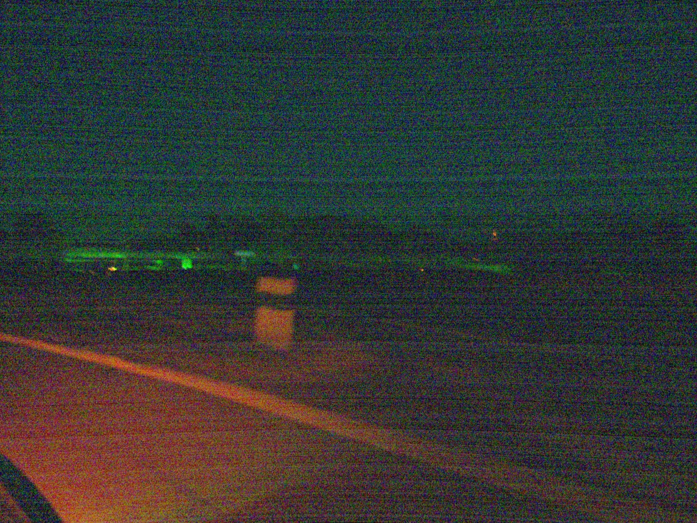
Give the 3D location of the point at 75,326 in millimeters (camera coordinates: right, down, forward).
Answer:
(-6065, 1406, 9824)

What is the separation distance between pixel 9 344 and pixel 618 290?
15869mm

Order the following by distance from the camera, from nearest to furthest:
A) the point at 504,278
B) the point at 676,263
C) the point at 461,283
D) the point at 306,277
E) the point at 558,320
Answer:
1. the point at 558,320
2. the point at 504,278
3. the point at 461,283
4. the point at 306,277
5. the point at 676,263

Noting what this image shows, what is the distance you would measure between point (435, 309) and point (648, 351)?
6654 mm

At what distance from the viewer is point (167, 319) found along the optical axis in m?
11.2

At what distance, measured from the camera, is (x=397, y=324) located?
31.7ft

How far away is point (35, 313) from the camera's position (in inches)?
531

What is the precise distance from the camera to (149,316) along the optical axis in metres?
12.7

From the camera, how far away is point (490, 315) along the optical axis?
35.7 ft

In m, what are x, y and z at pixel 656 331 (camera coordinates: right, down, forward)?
(5.77, 1.26, 8.00)

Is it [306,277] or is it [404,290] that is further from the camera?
[306,277]

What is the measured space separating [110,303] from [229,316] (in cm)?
1062

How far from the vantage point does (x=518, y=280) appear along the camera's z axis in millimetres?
16609

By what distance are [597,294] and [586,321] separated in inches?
255

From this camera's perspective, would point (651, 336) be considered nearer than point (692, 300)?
Yes

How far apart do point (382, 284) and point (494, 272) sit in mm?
7379

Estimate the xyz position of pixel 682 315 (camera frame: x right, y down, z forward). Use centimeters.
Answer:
(789, 123, 1009)

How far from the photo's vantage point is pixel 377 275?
2424 cm

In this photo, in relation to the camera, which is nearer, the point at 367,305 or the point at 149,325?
the point at 149,325

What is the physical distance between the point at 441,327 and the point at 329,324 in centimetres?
243

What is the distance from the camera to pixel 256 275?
130 ft

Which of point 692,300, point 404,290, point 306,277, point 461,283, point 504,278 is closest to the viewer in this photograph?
point 692,300

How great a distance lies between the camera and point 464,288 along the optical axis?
18847 millimetres
